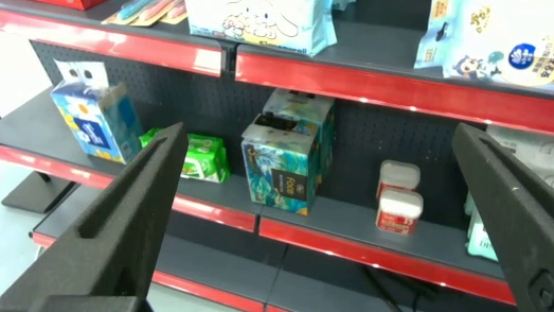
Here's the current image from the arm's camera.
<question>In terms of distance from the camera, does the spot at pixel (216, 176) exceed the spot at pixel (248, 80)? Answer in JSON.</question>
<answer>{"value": true}</answer>
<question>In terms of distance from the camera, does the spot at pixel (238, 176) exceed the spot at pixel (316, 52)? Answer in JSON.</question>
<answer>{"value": true}</answer>
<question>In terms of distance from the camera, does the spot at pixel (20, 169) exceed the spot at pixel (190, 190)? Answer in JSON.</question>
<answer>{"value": true}</answer>
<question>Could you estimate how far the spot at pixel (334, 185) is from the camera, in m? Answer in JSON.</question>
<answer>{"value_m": 0.814}</answer>
